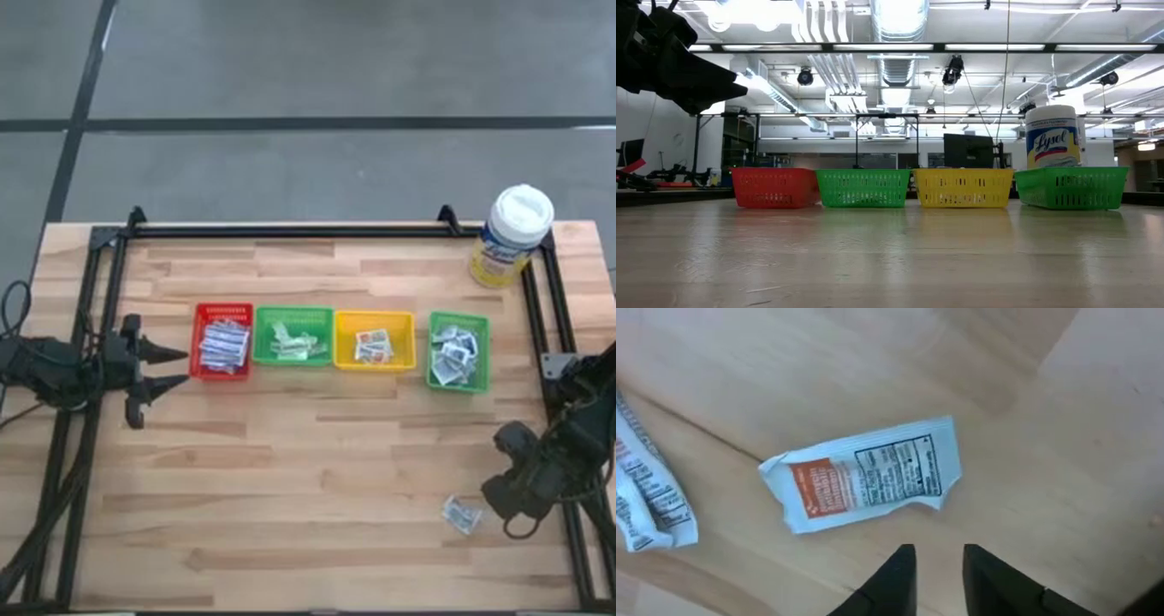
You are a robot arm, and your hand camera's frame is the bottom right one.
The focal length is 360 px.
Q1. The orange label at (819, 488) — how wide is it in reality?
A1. 0.014 m

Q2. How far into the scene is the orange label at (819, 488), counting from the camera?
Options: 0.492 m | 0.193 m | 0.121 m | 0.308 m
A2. 0.121 m

